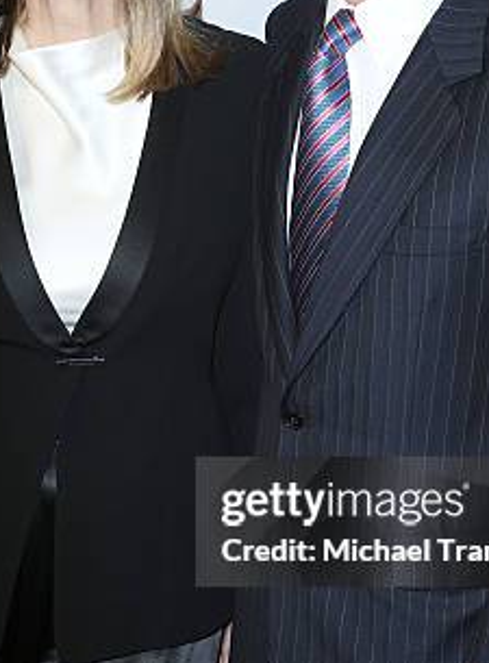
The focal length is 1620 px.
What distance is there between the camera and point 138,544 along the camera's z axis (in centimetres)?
209

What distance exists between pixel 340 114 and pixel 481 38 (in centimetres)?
20

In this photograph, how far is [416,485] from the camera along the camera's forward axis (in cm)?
190

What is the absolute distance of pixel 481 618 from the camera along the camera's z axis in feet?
6.28

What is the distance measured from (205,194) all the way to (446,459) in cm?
48

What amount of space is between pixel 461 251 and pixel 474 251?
1cm

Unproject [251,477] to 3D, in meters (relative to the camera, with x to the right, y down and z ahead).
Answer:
(0.01, 0.19, 2.07)

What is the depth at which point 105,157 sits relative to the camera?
82.2 inches

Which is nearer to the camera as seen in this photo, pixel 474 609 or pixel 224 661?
pixel 474 609

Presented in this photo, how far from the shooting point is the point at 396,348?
1.87 meters

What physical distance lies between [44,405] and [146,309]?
0.18m

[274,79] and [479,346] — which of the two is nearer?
[479,346]

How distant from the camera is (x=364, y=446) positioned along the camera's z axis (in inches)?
75.4

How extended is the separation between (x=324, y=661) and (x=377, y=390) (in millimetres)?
351

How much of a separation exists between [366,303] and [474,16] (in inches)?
14.3

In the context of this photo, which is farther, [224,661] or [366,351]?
[224,661]

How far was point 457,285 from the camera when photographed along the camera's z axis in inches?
72.4

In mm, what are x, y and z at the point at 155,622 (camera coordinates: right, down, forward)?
(-116, 378, 2114)

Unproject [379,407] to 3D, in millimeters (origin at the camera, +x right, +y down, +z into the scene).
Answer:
(157, 89, 1893)

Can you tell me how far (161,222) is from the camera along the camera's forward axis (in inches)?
80.9

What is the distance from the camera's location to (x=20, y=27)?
219 cm
